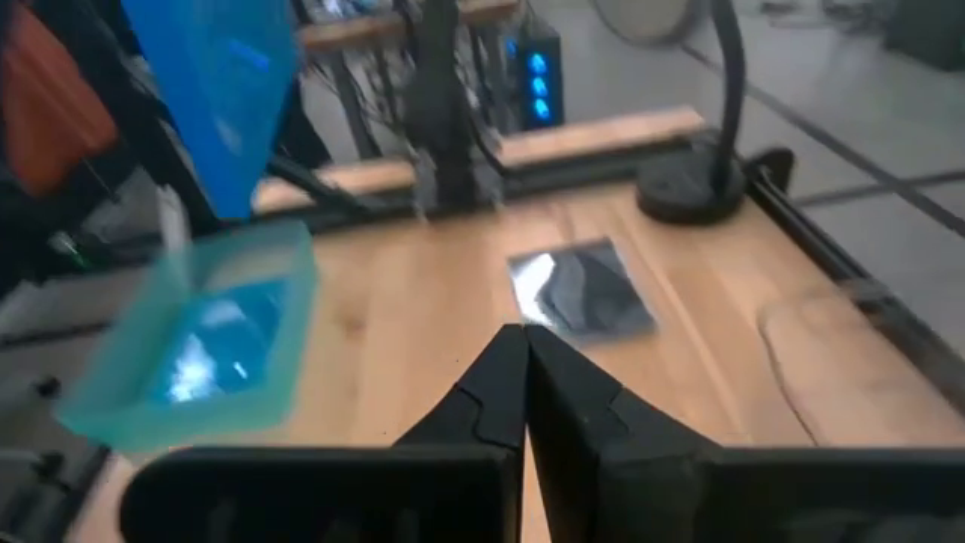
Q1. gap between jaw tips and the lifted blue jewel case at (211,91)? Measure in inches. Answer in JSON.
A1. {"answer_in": 6}

